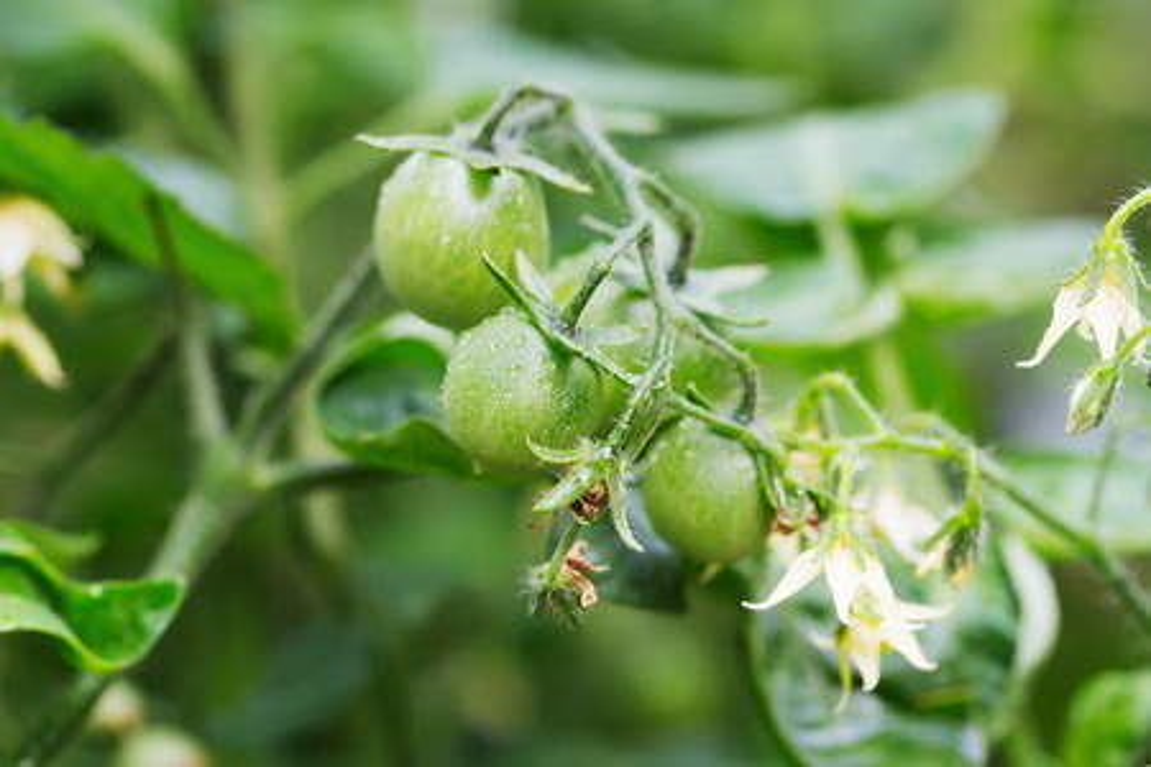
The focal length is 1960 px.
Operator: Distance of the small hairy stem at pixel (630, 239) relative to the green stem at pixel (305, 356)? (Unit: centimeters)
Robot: 6.7 centimetres
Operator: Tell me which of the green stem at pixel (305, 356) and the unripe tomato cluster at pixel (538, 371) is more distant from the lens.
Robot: the green stem
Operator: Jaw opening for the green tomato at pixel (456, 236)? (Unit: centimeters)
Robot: 2.3 centimetres
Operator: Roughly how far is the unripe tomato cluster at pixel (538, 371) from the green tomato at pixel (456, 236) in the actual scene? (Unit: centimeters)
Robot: 2.6 centimetres
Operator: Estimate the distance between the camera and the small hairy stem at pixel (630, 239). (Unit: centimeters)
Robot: 24.1 centimetres
